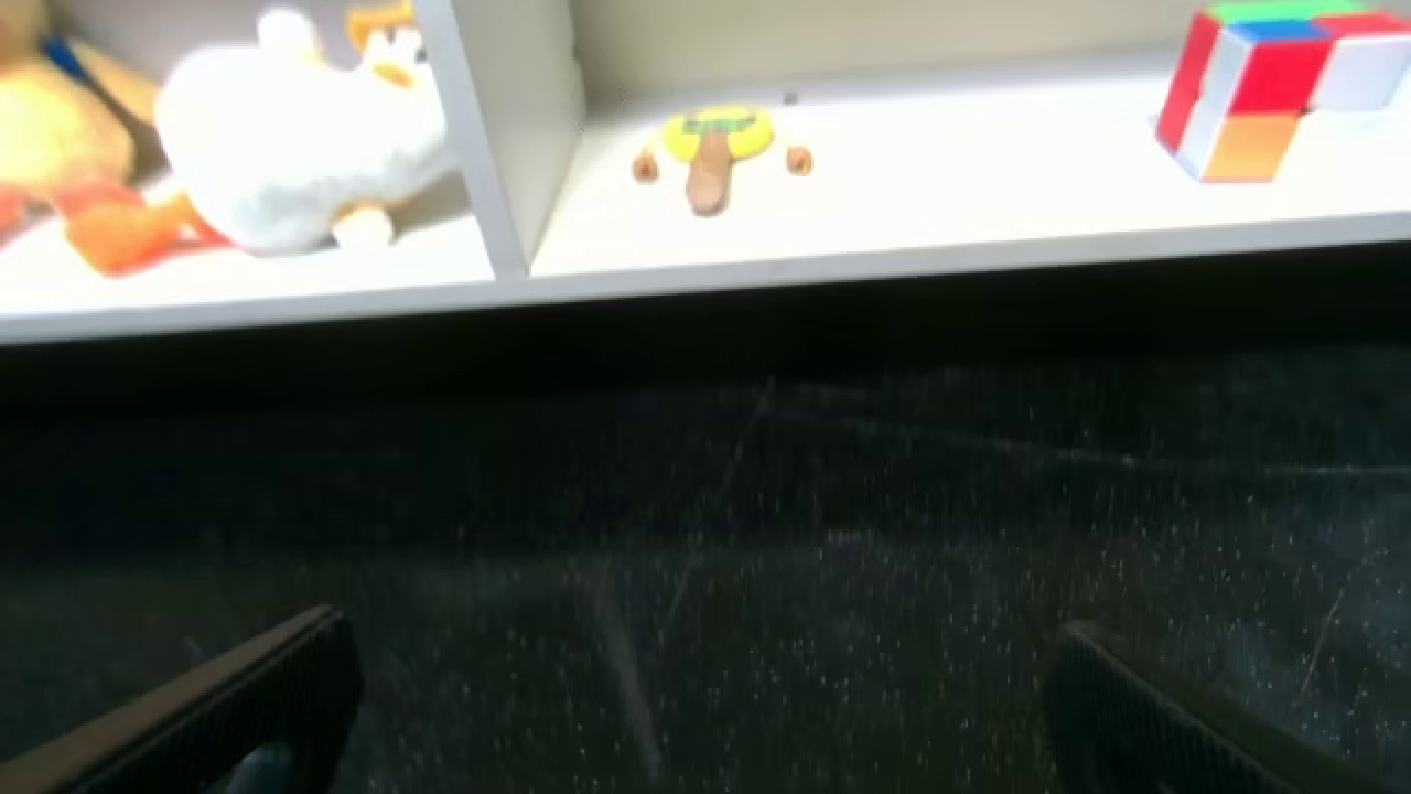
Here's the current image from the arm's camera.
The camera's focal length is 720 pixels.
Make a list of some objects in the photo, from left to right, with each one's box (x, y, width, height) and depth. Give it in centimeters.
orange plush toy: [0, 0, 157, 245]; 30.3 cm
white plush toy: [68, 0, 386, 271]; 24.7 cm
yellow brown small toy: [633, 106, 178, 110]; 31.0 cm
colorful puzzle cube: [1157, 0, 254, 181]; 24.3 cm

